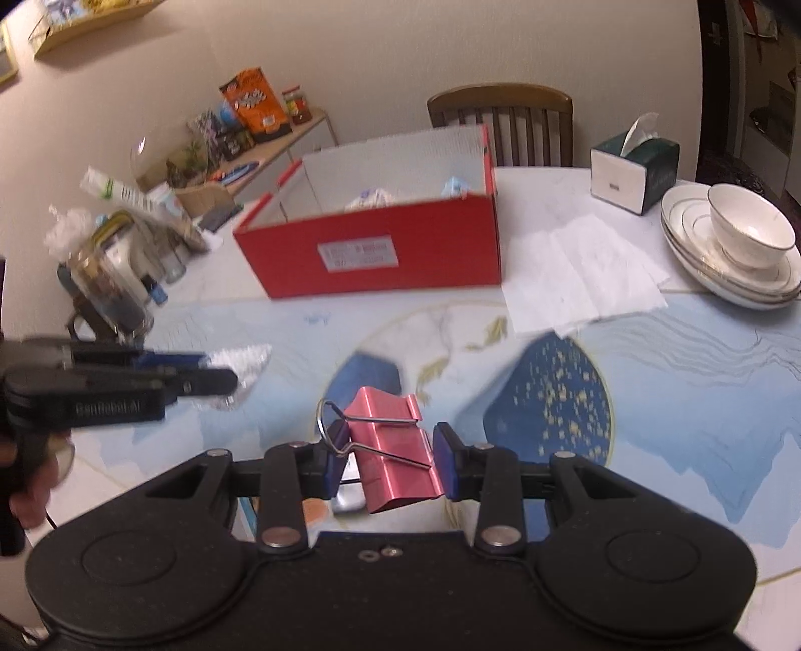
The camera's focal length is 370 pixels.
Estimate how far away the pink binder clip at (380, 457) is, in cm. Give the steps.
Real span ≈ 4.7 cm
Edge pixels: (359, 389), (396, 507)
Span in the image = sqrt((396 - 359)^2 + (507 - 389)^2) = 124 px
Distance from the camera = focal length * real span / span in the image = 370 * 4.7 / 124 = 14.0 cm
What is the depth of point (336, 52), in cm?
92.5
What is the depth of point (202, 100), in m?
0.952
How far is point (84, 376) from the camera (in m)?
0.130
